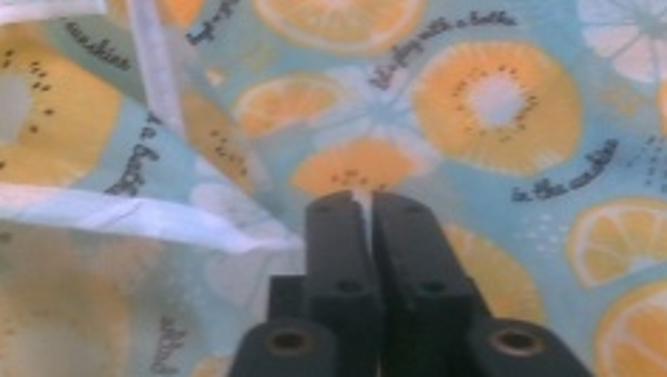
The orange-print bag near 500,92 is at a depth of 172 millimeters.
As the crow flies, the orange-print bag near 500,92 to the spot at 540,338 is 113 millimeters.
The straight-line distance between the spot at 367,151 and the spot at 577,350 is 68 millimeters.
